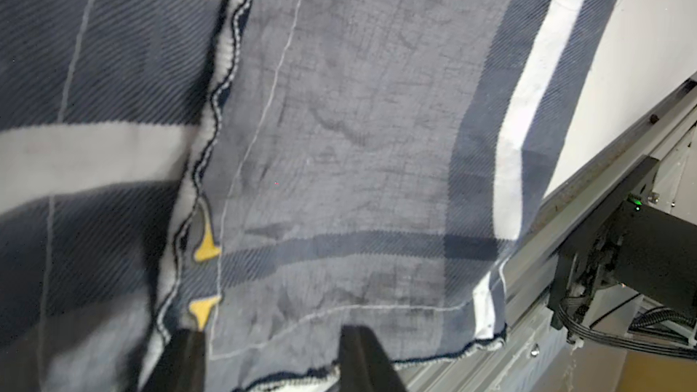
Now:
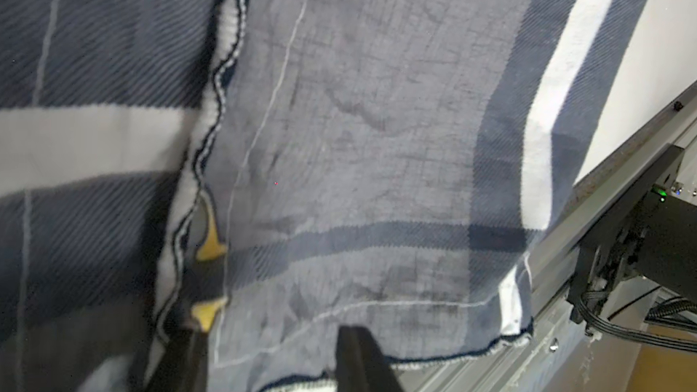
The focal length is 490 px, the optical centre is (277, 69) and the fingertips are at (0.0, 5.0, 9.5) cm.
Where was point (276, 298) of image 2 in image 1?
[265, 298]
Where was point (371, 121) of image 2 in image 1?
[352, 137]
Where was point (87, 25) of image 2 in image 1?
[105, 53]
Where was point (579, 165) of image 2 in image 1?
[548, 179]
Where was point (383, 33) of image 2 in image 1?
[362, 59]
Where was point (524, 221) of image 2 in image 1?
[496, 231]
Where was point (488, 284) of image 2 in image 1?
[462, 290]
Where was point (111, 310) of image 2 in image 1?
[120, 303]
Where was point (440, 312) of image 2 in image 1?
[417, 316]
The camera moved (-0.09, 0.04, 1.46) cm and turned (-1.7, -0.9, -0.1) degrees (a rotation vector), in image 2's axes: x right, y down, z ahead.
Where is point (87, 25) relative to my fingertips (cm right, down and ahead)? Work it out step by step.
In image 1: (105, 53)
Lens distortion: small
With the camera's turn undone = (105, 53) rotated by (1.7, 0.9, 0.1) degrees = (113, 38)
Shift in x = 113 − 87 = 26 px
Pixels from centre = 113 − 277 = -164 px
Depth = (focal length × move right − pixels from centre × move ahead) / shift = (490 × (-0.09) − (-164) × 1.46) / 26 = (-44.1 − (-239.44)) / 26 = 195.34 / 26 = 7.5 cm
Right of the camera = (x − centre x) × depth / focal length = (87 − 277) × 7.5 / 490 = -2.9 cm
Down from the camera = (y − centre y) × depth / focal length = (25 − 69) × 7.5 / 490 = -0.7 cm
Offset = (right, down, depth) − fingertips = (-2.9, -0.7, 7.5) − (0.0, 5.0, 9.5) = (-2.9, -5.7, -2.0) cm
Between the fingers? no
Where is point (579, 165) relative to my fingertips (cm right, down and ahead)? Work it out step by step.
In image 1: (548, 179)
Lens distortion: small
With the camera's turn undone = (548, 179) rotated by (1.7, 0.9, 0.1) degrees = (556, 165)
Shift in x = 556 − 579 = -23 px
Pixels from centre = 556 − 277 = 279 px
Depth = (focal length × move right − pixels from centre × move ahead) / shift = (490 × (-0.09) − 279 × 1.46) / (-23) = (-44.1 − 407.34) / (-23) = -451.44 / (-23) = 19.6 cm
Right of the camera ≈ 12.1 cm
Down from the camera ≈ 3.6 cm
Offset = (right, down, depth) − fingertips = (12.1, 3.6, 19.6) − (0.0, 5.0, 9.5) = (12.1, -1.4, 10.1) cm
Between the fingers? no
